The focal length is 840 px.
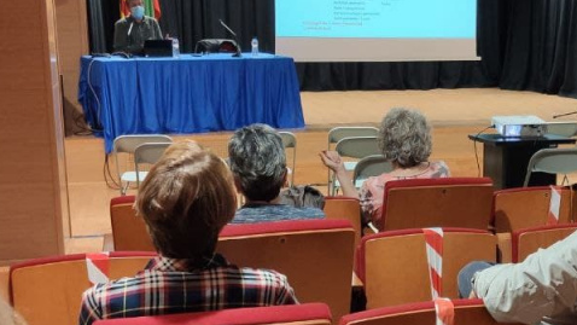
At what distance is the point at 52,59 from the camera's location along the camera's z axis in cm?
547

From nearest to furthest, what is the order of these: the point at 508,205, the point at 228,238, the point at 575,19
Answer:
the point at 228,238, the point at 508,205, the point at 575,19

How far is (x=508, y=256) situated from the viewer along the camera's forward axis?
10.1 ft

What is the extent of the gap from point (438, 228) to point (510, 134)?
327 cm

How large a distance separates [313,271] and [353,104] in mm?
10464

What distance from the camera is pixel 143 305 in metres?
1.92

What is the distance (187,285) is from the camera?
1936 mm

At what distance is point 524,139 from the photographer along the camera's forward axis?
566cm

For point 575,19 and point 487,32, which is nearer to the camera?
point 575,19

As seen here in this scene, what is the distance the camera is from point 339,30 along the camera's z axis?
998cm

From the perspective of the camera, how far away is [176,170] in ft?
6.57

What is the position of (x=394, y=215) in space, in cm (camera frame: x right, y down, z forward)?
(44, 22, 347)

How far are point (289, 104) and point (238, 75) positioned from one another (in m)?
0.61

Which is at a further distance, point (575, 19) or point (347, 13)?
point (575, 19)

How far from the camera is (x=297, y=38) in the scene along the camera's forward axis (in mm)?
9859

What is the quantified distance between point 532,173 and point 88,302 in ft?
14.0

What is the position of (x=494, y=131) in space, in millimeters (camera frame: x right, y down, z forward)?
(2229, -351, 9019)

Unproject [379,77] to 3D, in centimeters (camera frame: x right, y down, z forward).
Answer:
(168, -155, 1557)

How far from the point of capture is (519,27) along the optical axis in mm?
14865

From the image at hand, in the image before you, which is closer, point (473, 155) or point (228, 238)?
point (228, 238)

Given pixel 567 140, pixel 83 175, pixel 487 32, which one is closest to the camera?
pixel 567 140

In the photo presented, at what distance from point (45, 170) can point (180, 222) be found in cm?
357

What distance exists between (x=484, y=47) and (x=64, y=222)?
11252 millimetres
